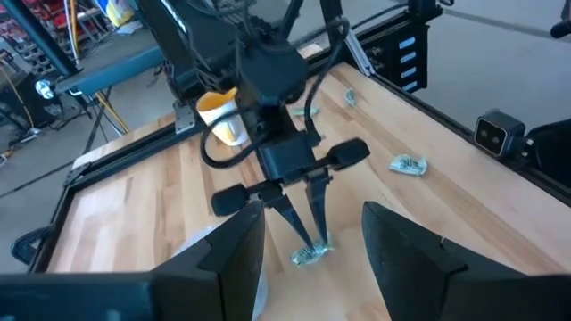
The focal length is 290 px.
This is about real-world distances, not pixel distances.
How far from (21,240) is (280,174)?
0.57 meters

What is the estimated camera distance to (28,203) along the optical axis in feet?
8.01

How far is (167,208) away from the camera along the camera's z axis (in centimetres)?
52.9

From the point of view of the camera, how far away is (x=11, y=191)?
2.70 m

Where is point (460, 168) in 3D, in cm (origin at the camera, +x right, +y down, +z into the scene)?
(23.5, 0.8, 39.1)

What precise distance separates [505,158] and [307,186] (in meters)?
0.26

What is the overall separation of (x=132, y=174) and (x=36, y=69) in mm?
3778

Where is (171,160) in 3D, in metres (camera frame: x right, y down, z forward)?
(-0.257, -0.005, 0.637)

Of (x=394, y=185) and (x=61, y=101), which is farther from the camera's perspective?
(x=61, y=101)

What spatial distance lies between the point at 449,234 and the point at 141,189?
55.8 cm

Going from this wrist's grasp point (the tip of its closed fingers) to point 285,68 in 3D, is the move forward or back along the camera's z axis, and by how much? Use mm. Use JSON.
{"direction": "forward", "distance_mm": 162}

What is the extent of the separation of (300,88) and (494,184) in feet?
0.92

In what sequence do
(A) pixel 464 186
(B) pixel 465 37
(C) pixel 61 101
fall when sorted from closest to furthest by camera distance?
(A) pixel 464 186 < (B) pixel 465 37 < (C) pixel 61 101

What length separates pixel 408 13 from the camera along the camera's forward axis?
723 mm

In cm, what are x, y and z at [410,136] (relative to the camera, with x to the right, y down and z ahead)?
(19.7, -4.3, 46.3)

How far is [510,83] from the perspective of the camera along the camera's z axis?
64.85 inches

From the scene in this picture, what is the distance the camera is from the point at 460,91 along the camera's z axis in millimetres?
1732

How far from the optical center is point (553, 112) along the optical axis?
55.66 inches

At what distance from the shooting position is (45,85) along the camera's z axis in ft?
10.65

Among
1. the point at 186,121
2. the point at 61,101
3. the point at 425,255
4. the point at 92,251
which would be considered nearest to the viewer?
the point at 425,255

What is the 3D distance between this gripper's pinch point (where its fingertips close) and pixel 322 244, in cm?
27.4

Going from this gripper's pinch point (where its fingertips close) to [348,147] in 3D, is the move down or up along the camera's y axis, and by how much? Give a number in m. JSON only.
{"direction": "up", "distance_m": 0.037}

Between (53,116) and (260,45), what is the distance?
4324mm

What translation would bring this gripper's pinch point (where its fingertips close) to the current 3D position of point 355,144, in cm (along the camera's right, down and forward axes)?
(6.7, -4.1, 22.0)

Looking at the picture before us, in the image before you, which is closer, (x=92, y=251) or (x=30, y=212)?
(x=92, y=251)

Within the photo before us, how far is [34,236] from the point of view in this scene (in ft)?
1.80
